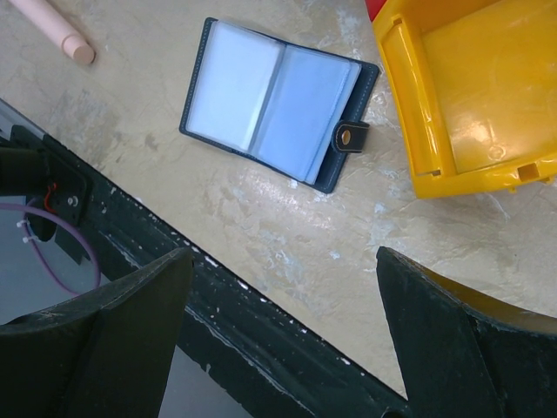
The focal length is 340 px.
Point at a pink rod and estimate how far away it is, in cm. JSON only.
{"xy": [63, 37], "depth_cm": 39.4}
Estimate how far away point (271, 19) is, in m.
0.292
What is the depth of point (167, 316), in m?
0.121
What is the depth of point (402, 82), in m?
0.210
